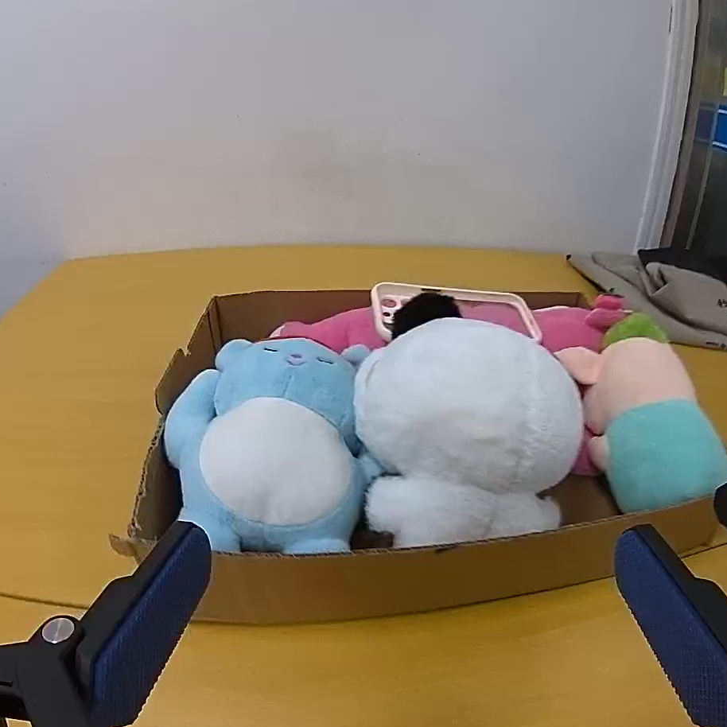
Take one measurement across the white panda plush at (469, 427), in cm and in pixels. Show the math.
True span ≈ 13.7 cm
Endpoints: (361, 440), (582, 415)
Span in pixels = √((582 − 361)² + (440 − 415)²) = 222 px
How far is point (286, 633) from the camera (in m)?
0.265
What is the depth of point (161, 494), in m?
0.275
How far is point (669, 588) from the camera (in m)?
0.084
